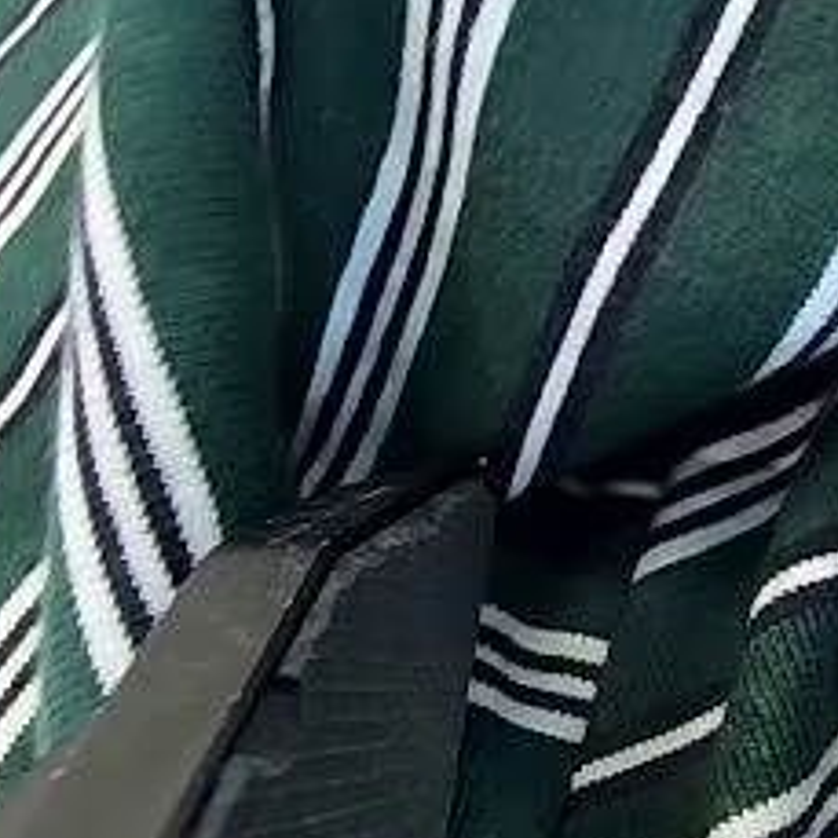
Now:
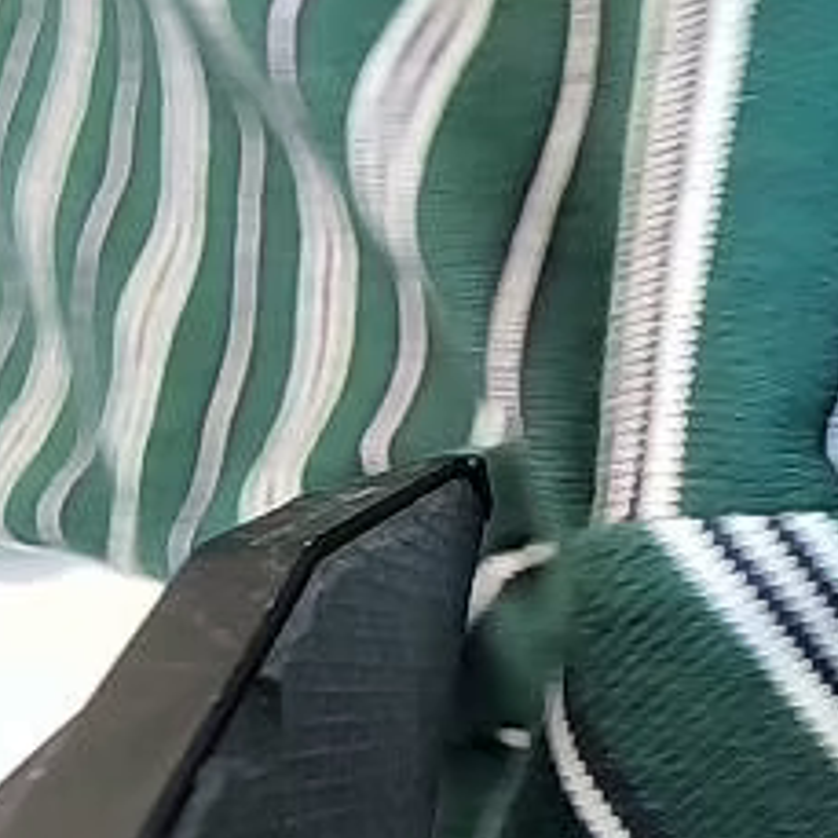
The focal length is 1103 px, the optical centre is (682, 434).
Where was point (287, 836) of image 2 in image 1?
on the gripper
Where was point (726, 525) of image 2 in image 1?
moved
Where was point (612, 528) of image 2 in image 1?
moved
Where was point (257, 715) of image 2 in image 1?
on the gripper
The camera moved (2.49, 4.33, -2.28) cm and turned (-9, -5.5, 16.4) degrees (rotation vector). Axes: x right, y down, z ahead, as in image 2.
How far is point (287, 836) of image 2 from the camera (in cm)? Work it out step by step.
Match in image 1: it moves with the camera, so can't triangulate
Depth ≈ 6.4 cm
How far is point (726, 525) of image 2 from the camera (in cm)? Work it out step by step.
Match in image 1: it moved, so can't triangulate
Depth ≈ 8.2 cm
